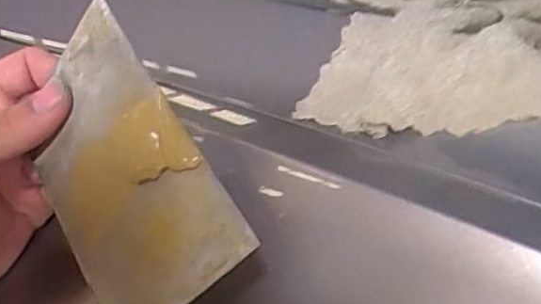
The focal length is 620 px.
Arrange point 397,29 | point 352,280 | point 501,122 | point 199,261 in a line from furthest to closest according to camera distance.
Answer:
point 397,29
point 501,122
point 352,280
point 199,261

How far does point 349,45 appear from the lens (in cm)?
35.2

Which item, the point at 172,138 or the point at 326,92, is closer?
the point at 172,138

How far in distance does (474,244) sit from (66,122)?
179 millimetres

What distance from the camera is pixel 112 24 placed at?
0.892 ft

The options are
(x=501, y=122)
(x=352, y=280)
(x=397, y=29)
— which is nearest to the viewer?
(x=352, y=280)

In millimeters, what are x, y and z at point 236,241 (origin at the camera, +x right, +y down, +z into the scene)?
(-13, 32, 223)

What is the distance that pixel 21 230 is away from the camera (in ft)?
1.01

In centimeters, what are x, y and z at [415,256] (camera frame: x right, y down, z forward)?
(5.6, 4.1, 25.3)

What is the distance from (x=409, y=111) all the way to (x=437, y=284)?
0.09m

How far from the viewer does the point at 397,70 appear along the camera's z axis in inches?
12.48

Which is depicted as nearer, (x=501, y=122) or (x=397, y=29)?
(x=501, y=122)

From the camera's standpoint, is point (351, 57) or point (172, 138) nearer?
point (172, 138)

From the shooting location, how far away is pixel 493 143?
0.30 m

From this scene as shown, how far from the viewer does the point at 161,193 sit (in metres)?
0.24

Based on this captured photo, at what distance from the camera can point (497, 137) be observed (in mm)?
305

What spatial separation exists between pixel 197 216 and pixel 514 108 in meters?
0.17

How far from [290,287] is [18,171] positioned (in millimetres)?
143

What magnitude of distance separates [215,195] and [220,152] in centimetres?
7.5

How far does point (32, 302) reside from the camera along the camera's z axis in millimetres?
302

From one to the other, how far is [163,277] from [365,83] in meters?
0.15

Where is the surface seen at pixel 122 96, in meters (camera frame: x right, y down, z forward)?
(-0.064, -0.024, 0.260)

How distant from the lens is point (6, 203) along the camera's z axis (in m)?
0.30
